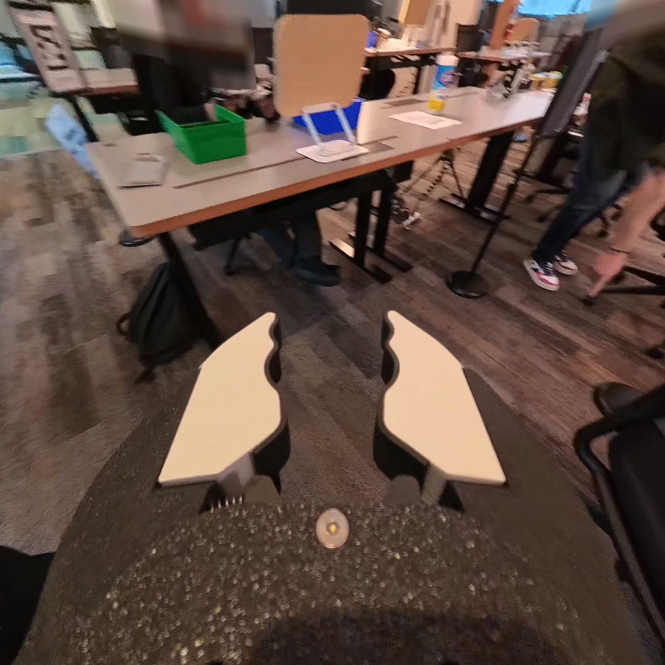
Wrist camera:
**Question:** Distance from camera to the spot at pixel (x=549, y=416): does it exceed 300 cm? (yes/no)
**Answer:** no

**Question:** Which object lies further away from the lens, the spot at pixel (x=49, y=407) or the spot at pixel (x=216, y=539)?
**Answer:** spot at pixel (x=49, y=407)

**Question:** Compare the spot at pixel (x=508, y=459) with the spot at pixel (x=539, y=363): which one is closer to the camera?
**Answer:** spot at pixel (x=508, y=459)

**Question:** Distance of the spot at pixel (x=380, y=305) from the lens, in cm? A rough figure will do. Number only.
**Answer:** 159

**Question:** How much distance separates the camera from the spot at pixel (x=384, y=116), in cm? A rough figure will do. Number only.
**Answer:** 141

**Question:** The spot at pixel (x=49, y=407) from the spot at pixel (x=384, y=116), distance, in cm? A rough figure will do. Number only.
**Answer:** 203

